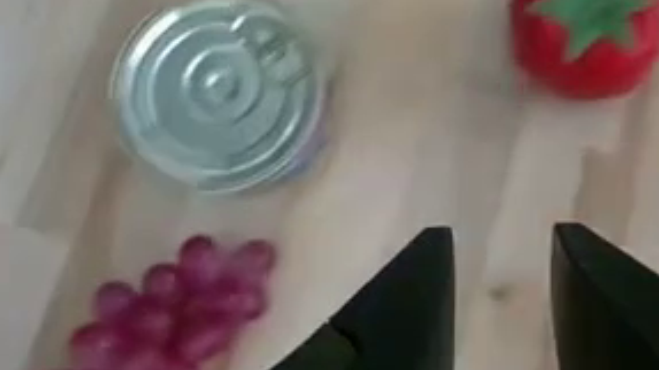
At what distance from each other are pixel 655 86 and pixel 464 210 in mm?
104

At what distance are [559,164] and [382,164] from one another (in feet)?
0.26

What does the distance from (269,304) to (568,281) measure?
0.25 metres

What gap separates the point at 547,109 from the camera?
327mm

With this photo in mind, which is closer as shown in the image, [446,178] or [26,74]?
[446,178]

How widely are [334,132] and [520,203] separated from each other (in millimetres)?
89

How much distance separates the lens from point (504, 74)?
333 millimetres

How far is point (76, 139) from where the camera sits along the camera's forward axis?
0.36m

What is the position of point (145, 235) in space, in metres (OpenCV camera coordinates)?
(-0.079, 0.022, 0.349)

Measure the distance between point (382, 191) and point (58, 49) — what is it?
0.545 feet

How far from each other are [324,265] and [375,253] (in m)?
0.02

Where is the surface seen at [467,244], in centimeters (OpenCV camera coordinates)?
(6.1, 2.6, 32.5)

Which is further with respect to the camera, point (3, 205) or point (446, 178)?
point (3, 205)

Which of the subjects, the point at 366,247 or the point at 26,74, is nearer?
the point at 366,247

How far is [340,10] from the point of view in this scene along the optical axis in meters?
0.35

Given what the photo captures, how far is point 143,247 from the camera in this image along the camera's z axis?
34.8 centimetres

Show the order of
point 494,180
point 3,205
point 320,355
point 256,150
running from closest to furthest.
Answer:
point 320,355, point 256,150, point 494,180, point 3,205

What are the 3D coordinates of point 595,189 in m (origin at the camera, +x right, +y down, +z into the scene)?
(0.118, 0.002, 0.319)

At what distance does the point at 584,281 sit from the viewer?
3.29 inches

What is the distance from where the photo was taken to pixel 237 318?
31.7cm

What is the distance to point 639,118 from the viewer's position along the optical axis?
32.0cm

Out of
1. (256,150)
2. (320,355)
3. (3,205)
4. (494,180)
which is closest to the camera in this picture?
(320,355)

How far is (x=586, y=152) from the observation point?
32.2 cm
